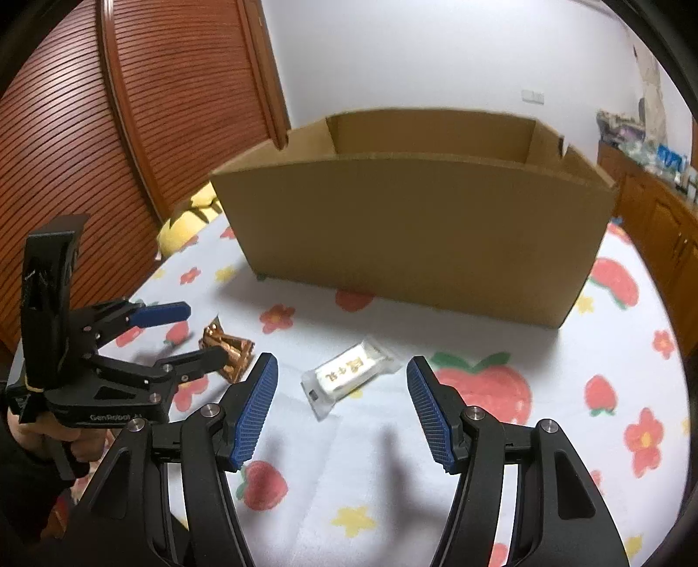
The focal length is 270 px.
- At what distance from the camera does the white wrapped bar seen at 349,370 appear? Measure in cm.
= 17.1
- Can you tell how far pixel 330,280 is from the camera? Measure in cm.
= 24.2
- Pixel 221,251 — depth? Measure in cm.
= 34.9
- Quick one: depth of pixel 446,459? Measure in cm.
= 6.6
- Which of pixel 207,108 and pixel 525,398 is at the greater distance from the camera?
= pixel 207,108
